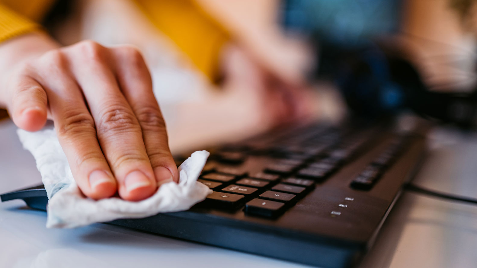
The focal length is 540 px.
<question>Please determine how far apart the folded cloth at [106, 209] and the keyboard key at [264, 208] are. Report lengths in cm. Roughly is fine.</question>
<answer>8 cm</answer>
<question>Figure out the length of the keyboard key at [264, 208]. Report lengths in cm. Roughly is fine.</question>
<answer>2 cm</answer>
<question>Report the depth value at the keyboard key at [264, 208]. Report lengths in cm. Roughly is fine.</question>
<answer>29 cm</answer>
<question>Guess how far the folded cloth is from the lens. Report lengths in cm. Roughly is fine.</question>
<answer>28 cm</answer>
